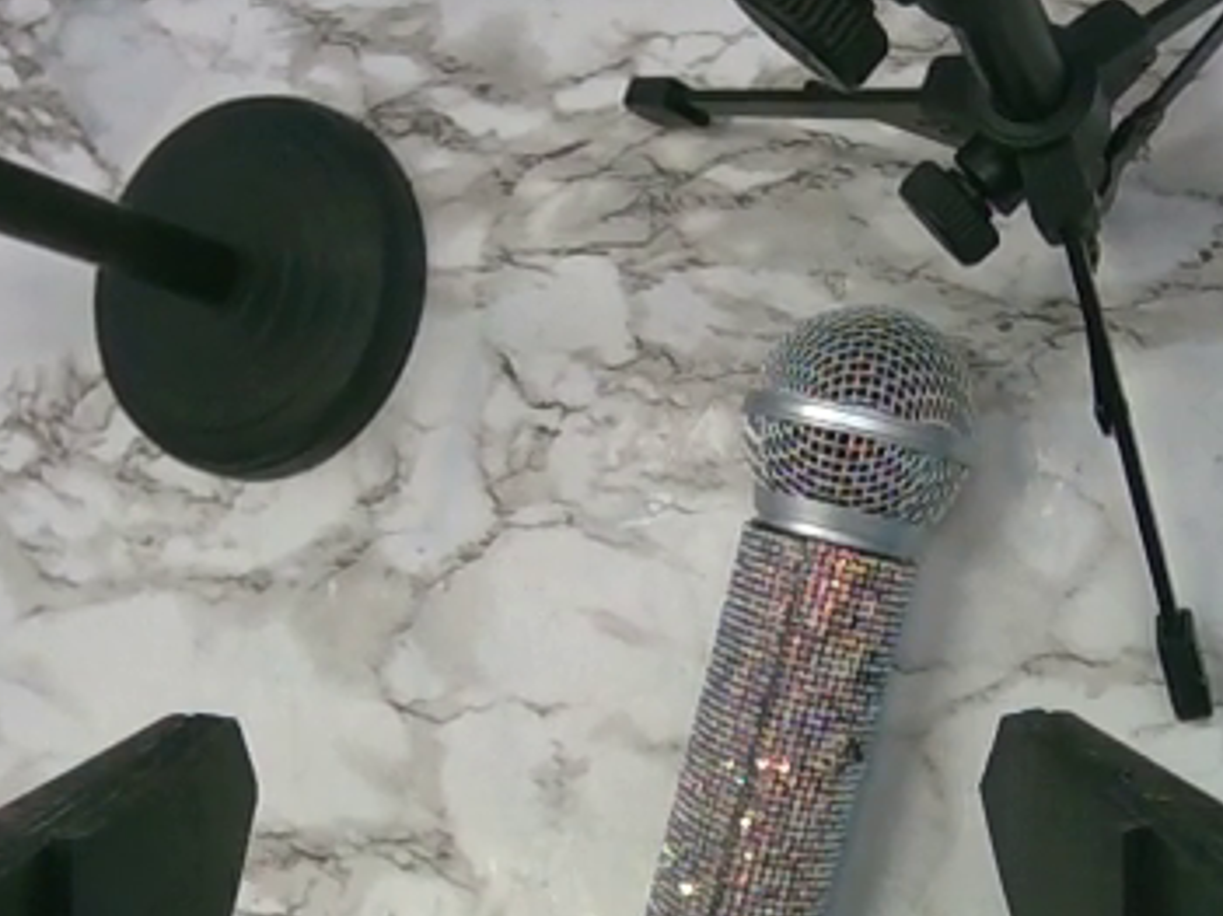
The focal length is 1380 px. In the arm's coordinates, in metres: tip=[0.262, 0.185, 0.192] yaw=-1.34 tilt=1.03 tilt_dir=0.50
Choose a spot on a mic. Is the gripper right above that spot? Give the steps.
Mic: at (861, 410)
Where the gripper would land: (973, 725)
Gap right in the image ≈ -0.009 m
Gap up in the image ≈ 0.063 m
Image right, in the arm's axes = (cos(yaw), sin(yaw)) = (cos(-1.34), sin(-1.34)) = (0.229, -0.973)
Image up, in the arm's axes = (-sin(yaw), cos(yaw)) = (0.973, 0.229)
Move = gap right · image right + gap up · image up = -0.009 · (0.229, -0.973) + 0.063 · (0.973, 0.229) = (0.059, 0.023) m
Target = tip + move = (0.262, 0.185) + (0.059, 0.023) = (0.321, 0.208) m
Distance to move = √(0.059² + 0.023²) = 0.063 m
Lined up (within 0.02 m)? 0.063 ≥ 0.02, so no
